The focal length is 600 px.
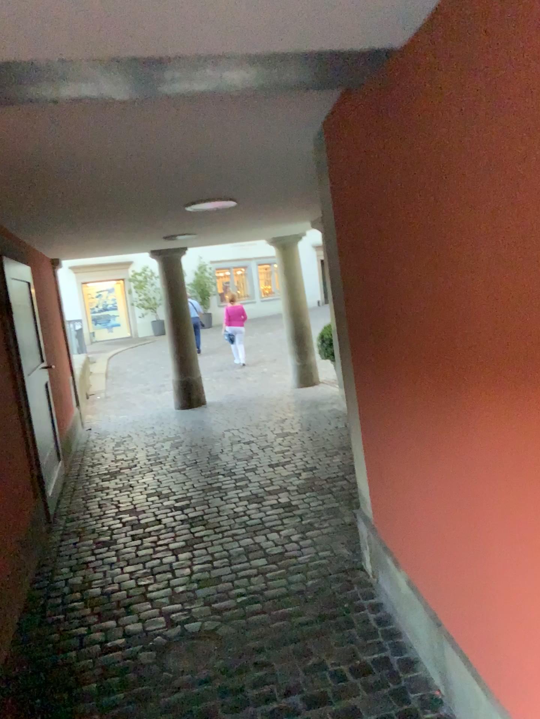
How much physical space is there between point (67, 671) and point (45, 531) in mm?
1658

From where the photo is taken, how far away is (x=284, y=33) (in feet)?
4.55

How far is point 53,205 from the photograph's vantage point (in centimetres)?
367

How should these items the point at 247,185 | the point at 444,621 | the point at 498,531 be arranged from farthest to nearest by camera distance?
1. the point at 247,185
2. the point at 444,621
3. the point at 498,531

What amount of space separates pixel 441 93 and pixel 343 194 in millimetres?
940

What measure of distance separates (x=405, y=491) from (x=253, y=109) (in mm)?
1470

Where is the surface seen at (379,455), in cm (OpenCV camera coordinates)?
(44, 41, 236)

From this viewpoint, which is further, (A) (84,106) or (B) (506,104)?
(A) (84,106)

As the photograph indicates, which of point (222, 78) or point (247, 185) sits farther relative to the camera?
point (247, 185)

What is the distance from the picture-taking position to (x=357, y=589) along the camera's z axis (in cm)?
270

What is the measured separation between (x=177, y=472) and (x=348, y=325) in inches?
113

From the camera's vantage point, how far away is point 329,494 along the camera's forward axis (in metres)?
4.00

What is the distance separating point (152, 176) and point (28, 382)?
1859 millimetres

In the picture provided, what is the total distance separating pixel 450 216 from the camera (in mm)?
1397

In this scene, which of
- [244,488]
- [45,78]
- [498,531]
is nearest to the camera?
[498,531]

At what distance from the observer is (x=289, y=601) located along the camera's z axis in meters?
2.66

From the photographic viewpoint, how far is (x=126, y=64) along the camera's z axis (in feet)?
4.87

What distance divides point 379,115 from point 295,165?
5.00ft

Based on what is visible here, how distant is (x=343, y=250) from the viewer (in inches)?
95.4

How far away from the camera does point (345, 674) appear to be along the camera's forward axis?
2125 millimetres

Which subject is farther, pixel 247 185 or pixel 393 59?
pixel 247 185

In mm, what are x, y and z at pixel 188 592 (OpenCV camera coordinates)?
(-385, 1156, 2855)

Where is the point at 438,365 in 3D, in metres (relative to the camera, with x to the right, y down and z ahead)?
(0.46, 0.04, 1.61)
